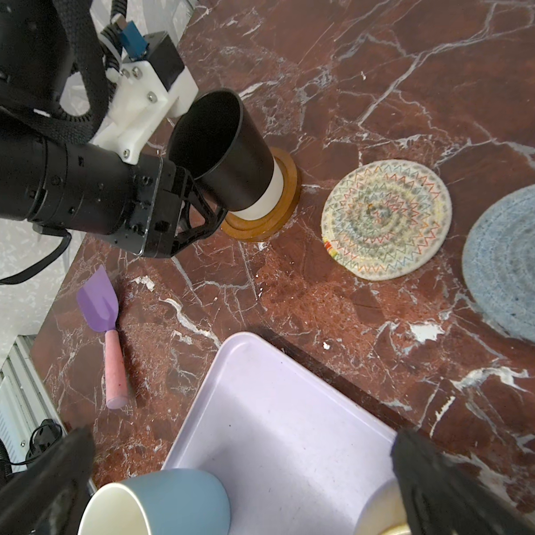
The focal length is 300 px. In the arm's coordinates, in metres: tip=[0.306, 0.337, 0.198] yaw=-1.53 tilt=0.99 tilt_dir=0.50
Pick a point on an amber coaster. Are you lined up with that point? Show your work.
Amber coaster: at (277, 213)
Where the gripper would land, going straight down: (363, 414)
Error right in the image ≈ -0.058 m
Error up in the image ≈ 0.183 m
Image right, in the arm's axes = (cos(yaw), sin(yaw)) = (cos(-1.53), sin(-1.53)) = (0.041, -0.999)
Image up, in the arm's axes = (-sin(yaw), cos(yaw)) = (0.999, 0.041)
Move = error right × image right + error up × image up = -0.058 × (0.041, -0.999) + 0.183 × (0.999, 0.041) = (0.180, 0.065) m
Target = tip + move = (0.306, 0.337) + (0.180, 0.065) = (0.486, 0.402) m
Distance to move = √(0.180² + 0.065²) = 0.191 m
Lined up (within 0.02 m)? 0.191 ≥ 0.02, so no
